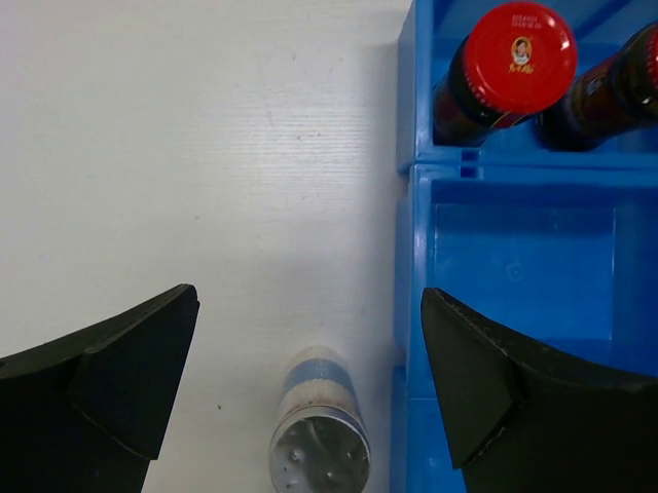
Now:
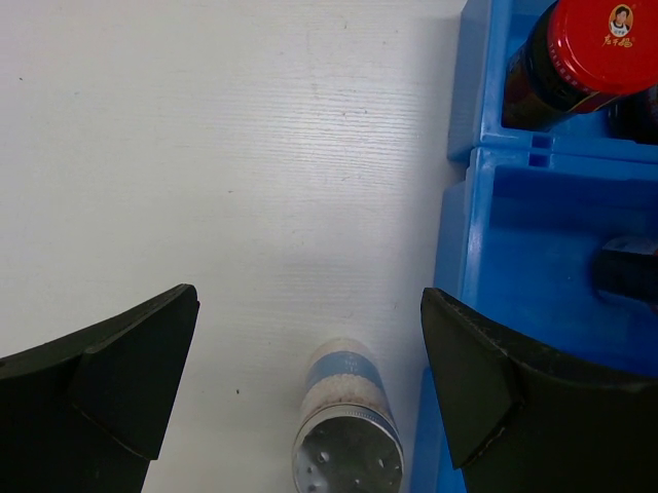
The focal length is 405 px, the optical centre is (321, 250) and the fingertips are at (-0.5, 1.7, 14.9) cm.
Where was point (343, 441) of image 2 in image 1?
[314, 439]
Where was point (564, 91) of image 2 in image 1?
[483, 112]
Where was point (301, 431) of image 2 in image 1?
[276, 433]
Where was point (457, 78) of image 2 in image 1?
[398, 98]
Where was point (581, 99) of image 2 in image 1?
[498, 117]
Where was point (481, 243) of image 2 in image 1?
[425, 250]
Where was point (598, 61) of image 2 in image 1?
[506, 85]
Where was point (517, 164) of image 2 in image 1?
[450, 177]
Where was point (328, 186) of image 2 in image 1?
[289, 206]
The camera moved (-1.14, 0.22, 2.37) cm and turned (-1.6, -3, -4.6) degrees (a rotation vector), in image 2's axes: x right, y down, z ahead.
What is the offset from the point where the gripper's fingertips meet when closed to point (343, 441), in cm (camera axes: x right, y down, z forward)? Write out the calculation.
Match in image 1: (314, 439)
Lens distortion: small
Corrected for the turn = (314, 439) rotated by (1.6, 3, 4.6) degrees = (321, 425)
Parallax in x = 321 - 343 = -22 px
Pixels from centre = 321 - 321 = 0 px
Depth = (focal length × move right - pixels from centre × move ahead) / parallax = (405 × (-1.14) - 0 × 2.37) / (-22) = (-461.7 - 0) / (-22) = -461.7 / (-22) = 21.0 cm
Right of the camera = (x - centre x) × depth / focal length = (343 - 321) × 21.0 / 405 = 1.1 cm
Down from the camera = (y - centre y) × depth / focal length = (441 - 250) × 21.0 / 405 = 9.9 cm
From the fingertips = (right, down, depth) - fingertips = (1.1, 9.9, 21.0) - (-0.5, 1.7, 14.9) = (1.6, 8.2, 6.1) cm
Between the fingers? no
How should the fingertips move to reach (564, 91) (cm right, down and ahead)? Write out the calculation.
Match in image 1: (483, 112)
Lens distortion: small
Corrected for the turn = (483, 112) rotated by (1.6, 3, 4.6) degrees = (521, 111)
Parallax in x = 521 - 564 = -43 px
Pixels from centre = 521 - 321 = 200 px
Depth = (focal length × move right - pixels from centre × move ahead) / parallax = (405 × (-1.14) - 200 × 2.37) / (-43) = (-461.7 - 474) / (-43) = -935.7 / (-43) = 21.8 cm
Right of the camera ≈ 13.3 cm
Down from the camera ≈ -8.7 cm
From the fingertips = (right, down, depth) - fingertips = (13.3, -8.7, 21.8) - (-0.5, 1.7, 14.9) = (13.8, -10.4, 6.9) cm
Between the fingers? no
